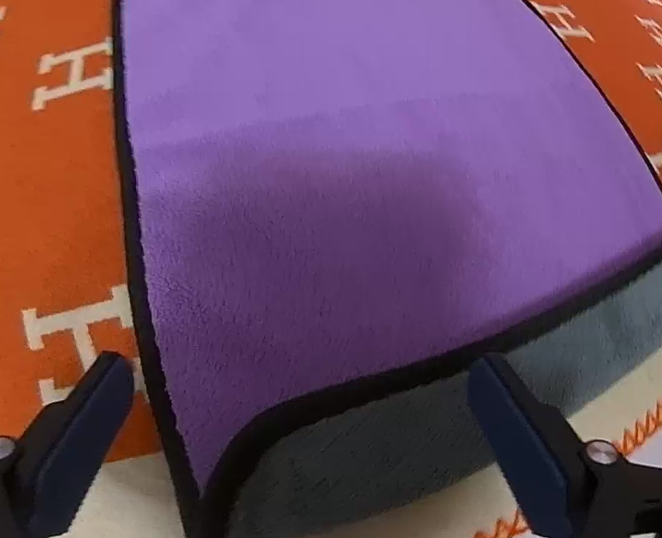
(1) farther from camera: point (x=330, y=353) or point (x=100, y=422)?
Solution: point (x=330, y=353)
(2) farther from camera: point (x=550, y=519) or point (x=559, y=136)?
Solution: point (x=559, y=136)
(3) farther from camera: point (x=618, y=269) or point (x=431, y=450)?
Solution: point (x=618, y=269)
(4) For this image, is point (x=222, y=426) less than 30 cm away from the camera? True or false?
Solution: true
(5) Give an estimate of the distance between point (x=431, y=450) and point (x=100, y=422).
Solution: ~9.6 cm
